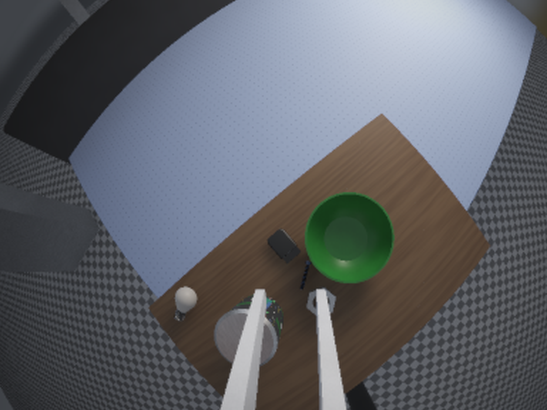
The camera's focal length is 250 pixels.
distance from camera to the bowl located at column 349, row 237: 36 centimeters
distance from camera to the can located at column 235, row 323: 25 centimeters
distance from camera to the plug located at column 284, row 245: 36 centimeters
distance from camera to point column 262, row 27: 47 centimeters
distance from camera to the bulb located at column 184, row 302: 34 centimeters
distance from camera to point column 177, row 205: 40 centimeters
